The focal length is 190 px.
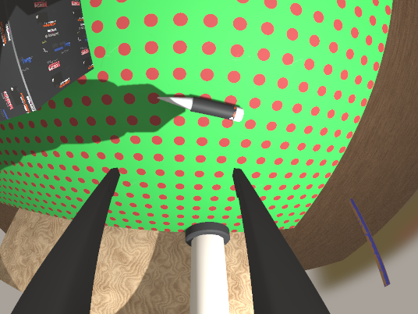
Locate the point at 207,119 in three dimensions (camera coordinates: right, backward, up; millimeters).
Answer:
(-1, -214, 41)

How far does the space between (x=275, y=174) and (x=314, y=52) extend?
17.5cm

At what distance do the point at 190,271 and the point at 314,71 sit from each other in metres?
0.442

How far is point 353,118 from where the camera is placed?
0.719 feet

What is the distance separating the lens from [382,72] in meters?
0.973

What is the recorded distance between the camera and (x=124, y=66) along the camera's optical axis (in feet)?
0.548

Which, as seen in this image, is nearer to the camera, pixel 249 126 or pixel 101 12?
pixel 101 12

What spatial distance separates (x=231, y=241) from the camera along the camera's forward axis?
0.464 meters

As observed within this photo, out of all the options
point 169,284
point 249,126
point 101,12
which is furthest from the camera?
point 169,284

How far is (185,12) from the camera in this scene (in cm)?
14.0

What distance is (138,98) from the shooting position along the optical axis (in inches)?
7.51

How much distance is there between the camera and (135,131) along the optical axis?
8.52 inches

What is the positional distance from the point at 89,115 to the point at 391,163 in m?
2.760

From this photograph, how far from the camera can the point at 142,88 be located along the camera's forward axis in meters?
0.184

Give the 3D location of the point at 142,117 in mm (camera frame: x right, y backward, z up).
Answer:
(-73, -206, 44)

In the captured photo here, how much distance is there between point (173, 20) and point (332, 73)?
18.0 centimetres

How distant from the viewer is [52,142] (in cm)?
21.4

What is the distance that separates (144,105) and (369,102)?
5.539 ft

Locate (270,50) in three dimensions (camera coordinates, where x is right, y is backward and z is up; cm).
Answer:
(6.3, -16.6, 10.4)

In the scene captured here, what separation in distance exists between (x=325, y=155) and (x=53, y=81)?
0.332m

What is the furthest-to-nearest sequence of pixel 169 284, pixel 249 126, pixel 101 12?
pixel 169 284, pixel 249 126, pixel 101 12

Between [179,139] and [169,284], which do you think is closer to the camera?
[179,139]
